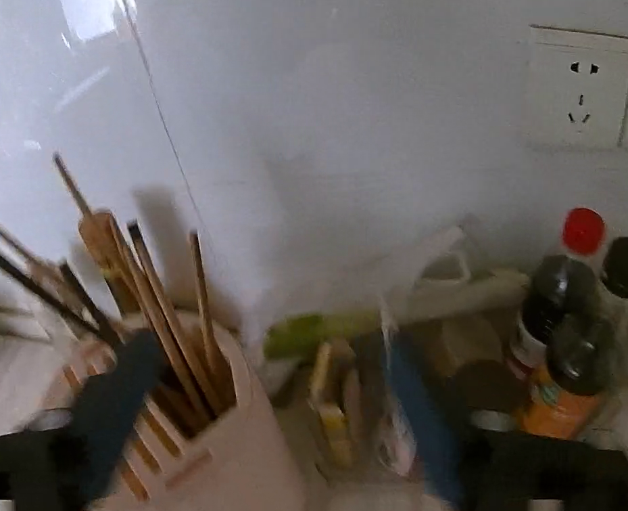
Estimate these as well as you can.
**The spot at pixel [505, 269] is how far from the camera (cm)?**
Maybe 34.9 cm.

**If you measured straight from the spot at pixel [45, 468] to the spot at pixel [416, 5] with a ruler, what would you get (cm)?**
Somewhere around 27.7 cm.

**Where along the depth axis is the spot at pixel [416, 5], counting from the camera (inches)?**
Somewhere near 8.6 in.

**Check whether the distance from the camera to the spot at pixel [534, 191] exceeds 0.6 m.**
No

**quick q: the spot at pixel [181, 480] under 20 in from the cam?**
Yes

